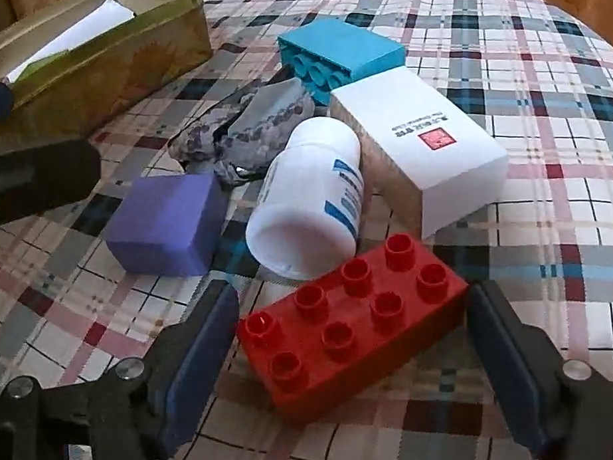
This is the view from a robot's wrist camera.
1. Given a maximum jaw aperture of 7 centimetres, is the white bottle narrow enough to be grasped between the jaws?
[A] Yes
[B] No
A
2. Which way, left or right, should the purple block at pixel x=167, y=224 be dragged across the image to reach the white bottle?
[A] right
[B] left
A
